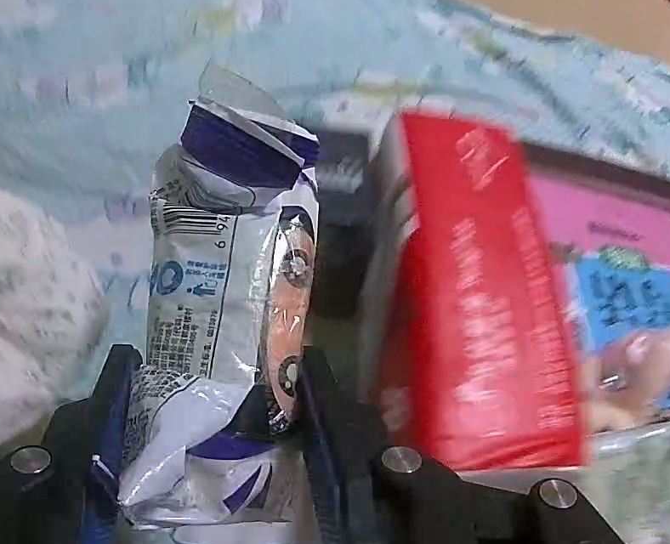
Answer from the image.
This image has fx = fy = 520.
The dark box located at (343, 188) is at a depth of 0.241 m.
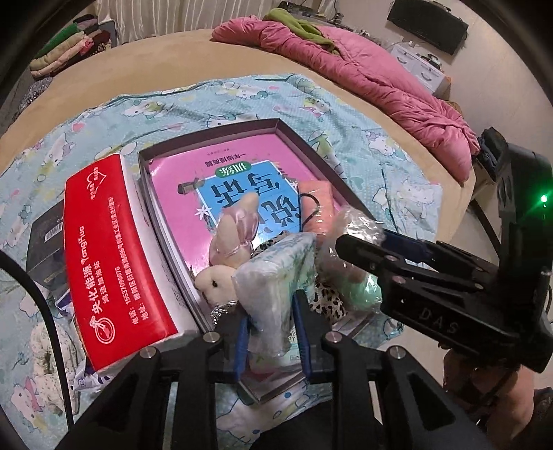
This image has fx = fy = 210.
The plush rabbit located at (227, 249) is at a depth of 0.160 m.
